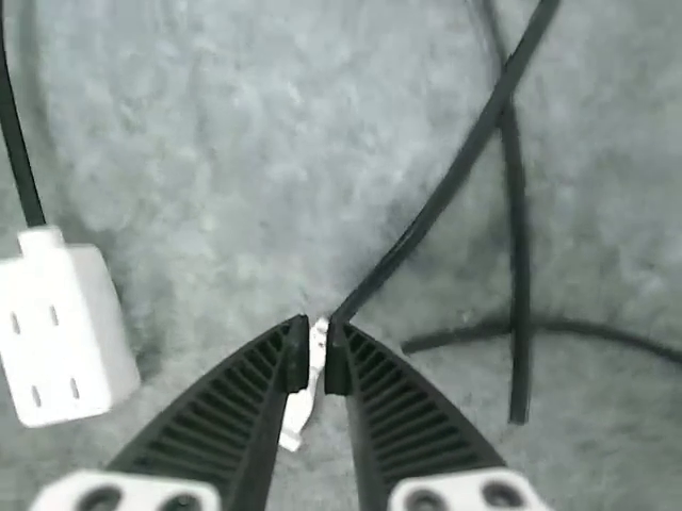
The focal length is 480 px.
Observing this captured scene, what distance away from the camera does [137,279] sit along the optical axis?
0.155 m

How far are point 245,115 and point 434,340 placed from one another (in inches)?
3.63

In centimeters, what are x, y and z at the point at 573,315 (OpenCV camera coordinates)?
(6.9, 1.9, 15.0)

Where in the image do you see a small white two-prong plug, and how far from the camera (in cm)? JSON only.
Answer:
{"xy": [299, 409], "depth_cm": 15.4}

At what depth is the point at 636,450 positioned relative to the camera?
152 millimetres

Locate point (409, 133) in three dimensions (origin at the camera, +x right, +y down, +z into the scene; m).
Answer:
(0.018, -0.038, 0.150)

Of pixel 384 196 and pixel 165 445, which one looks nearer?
pixel 165 445

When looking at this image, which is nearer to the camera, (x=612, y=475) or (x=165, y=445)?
(x=165, y=445)

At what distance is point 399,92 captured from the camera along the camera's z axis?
0.150m

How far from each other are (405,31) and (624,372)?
0.414 feet

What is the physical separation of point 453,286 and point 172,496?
0.336 feet

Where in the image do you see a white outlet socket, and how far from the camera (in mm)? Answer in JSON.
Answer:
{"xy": [59, 331], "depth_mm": 136}

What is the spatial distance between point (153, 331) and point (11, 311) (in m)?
0.039

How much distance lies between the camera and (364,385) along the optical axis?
106 mm

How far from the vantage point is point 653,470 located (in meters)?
0.152

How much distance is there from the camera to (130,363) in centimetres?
15.3

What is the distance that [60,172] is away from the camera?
15.4cm

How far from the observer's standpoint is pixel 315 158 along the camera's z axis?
0.495 feet
